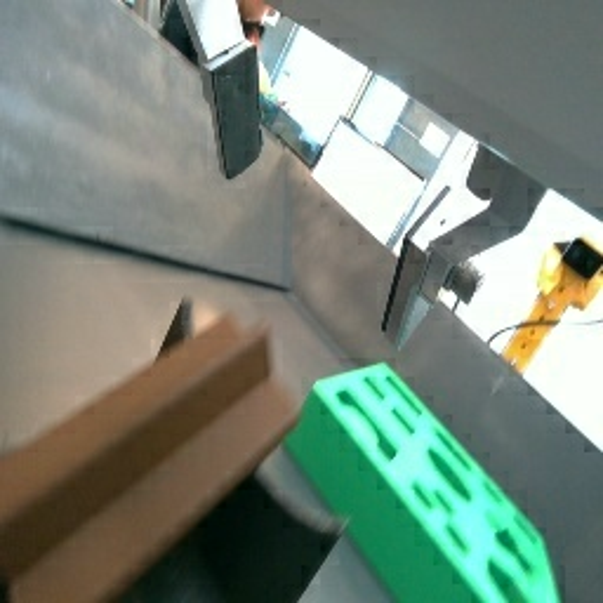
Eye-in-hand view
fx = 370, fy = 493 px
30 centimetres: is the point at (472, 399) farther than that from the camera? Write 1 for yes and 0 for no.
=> 1
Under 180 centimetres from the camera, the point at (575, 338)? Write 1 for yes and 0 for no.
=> 0
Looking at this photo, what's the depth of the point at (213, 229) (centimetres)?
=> Approximately 48.3 centimetres
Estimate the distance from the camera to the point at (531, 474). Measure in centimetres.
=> Approximately 48.0 centimetres
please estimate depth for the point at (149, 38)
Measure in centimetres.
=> Approximately 42.5 centimetres
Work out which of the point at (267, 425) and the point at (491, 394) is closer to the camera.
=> The point at (267, 425)
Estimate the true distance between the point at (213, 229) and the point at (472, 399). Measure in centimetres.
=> Approximately 40.3 centimetres
